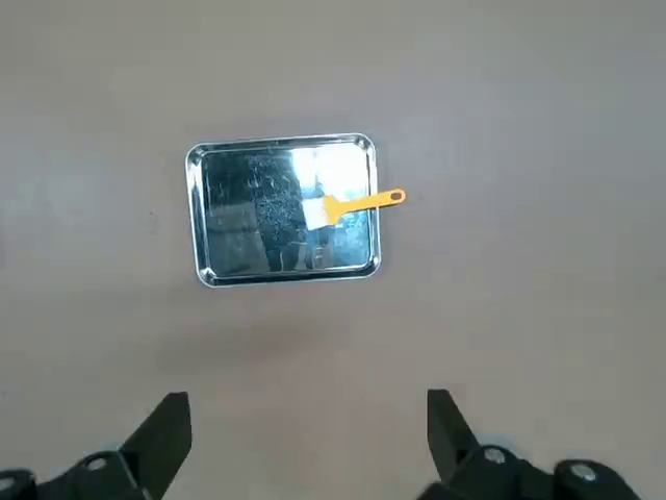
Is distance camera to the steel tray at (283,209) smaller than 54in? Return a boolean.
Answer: true
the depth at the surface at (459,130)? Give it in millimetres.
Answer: 580
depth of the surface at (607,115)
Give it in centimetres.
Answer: 58.0
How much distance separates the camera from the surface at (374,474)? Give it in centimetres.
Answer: 63.2
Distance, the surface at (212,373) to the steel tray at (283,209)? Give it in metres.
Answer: 0.271
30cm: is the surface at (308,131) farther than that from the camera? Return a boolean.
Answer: true
